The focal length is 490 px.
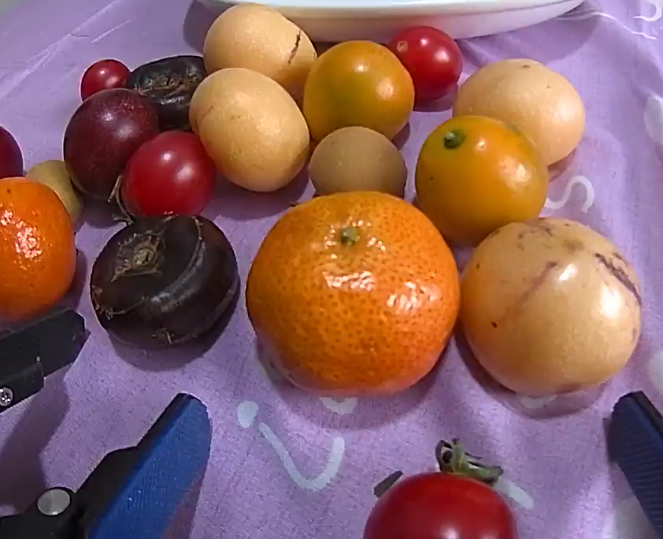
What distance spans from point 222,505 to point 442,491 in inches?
2.26

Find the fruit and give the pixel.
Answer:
[353,180]

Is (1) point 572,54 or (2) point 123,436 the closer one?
(2) point 123,436

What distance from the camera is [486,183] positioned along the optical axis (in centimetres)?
11.8

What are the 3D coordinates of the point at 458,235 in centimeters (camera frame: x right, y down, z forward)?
(3.4, -0.9, 12.9)

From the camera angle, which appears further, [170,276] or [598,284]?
[170,276]

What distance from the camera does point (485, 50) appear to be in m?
0.206

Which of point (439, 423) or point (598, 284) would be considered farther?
point (439, 423)

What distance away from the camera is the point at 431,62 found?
6.57 inches

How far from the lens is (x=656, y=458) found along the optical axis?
0.075 meters

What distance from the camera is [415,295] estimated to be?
9.6 cm

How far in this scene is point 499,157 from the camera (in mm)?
117

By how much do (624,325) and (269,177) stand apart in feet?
0.358

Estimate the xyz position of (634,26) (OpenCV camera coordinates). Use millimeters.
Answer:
(174, -147, 219)

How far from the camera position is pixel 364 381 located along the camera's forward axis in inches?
3.97

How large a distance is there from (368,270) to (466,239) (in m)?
0.045

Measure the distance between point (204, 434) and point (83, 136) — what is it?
10.9cm

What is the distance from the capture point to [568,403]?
10.9 cm
